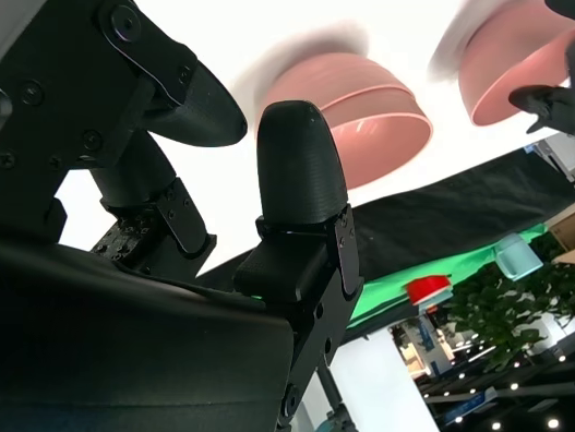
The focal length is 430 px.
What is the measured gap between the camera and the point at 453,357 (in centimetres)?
565.2

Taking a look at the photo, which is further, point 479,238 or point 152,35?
point 479,238

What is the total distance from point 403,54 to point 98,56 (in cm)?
31.6

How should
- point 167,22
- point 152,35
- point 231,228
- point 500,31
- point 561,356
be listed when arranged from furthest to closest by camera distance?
point 561,356 > point 231,228 > point 500,31 > point 167,22 > point 152,35

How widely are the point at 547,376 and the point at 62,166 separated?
20.371 feet

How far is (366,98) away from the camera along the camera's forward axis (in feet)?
0.875

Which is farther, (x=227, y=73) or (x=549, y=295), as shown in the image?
(x=549, y=295)

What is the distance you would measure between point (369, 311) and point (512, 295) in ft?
9.521

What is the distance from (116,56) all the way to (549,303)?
163.27 inches

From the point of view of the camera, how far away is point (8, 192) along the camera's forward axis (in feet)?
0.211

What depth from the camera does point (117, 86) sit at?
0.079 meters

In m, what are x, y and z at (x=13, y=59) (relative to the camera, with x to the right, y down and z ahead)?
(-0.040, -0.023, 0.064)

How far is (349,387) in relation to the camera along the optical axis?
1966 mm

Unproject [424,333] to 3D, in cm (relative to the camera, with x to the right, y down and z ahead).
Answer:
(183.6, 156.6, 567.3)

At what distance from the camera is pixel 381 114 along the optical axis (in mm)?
260

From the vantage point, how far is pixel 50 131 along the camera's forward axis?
0.226 feet

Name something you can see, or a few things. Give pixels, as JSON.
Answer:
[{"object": "stacked bowls", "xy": [357, 128]}]

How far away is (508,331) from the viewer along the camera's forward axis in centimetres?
340.9
